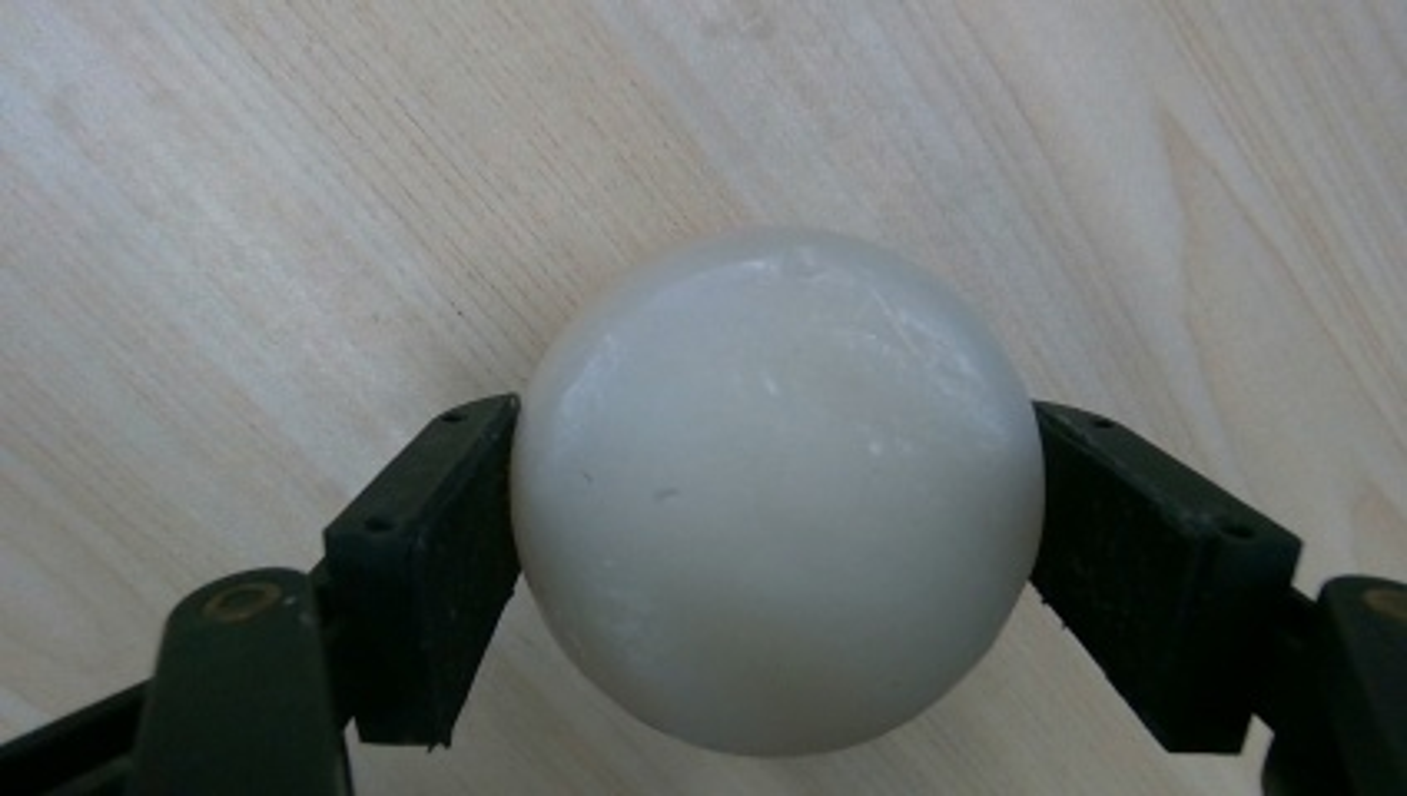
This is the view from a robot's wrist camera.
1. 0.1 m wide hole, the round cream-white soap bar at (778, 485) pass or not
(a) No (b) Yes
b
